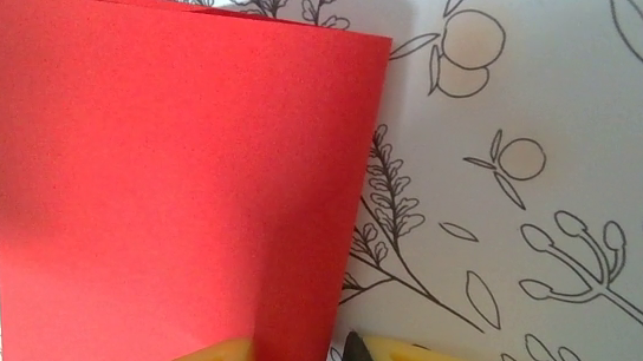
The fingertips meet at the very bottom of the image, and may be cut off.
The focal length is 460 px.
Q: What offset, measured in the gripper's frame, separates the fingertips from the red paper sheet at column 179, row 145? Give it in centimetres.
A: left 2.5 cm / up 4.0 cm / forward 1.6 cm
